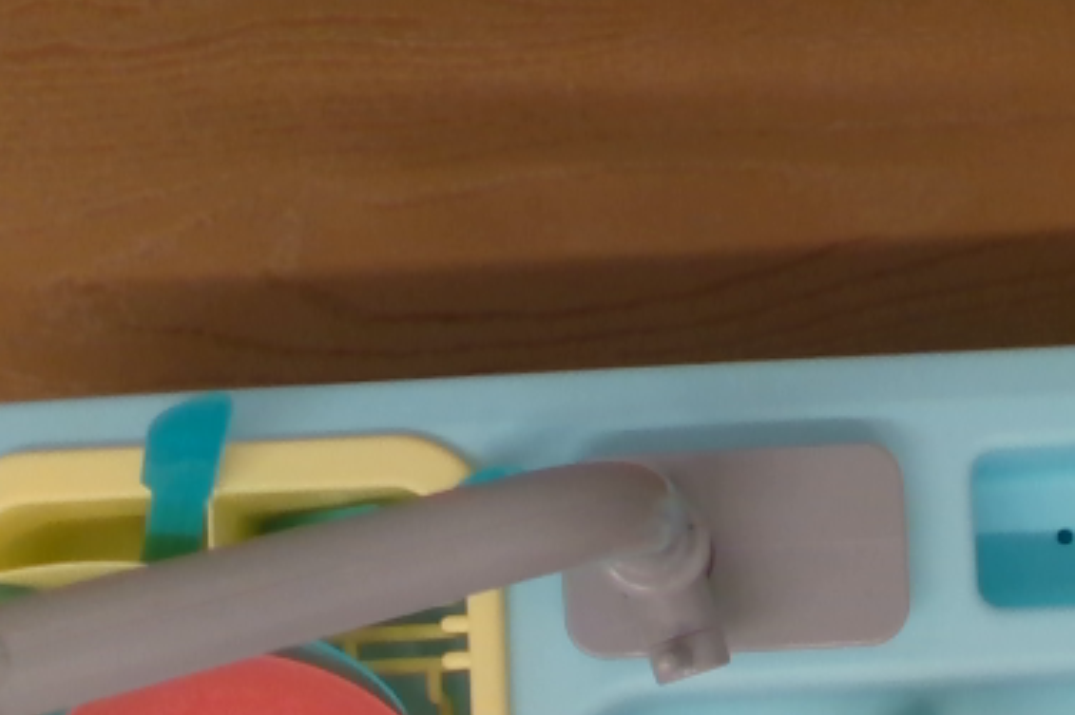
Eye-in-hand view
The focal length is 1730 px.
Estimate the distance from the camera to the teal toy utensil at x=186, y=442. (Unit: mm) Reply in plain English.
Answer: Its depth is about 401 mm.
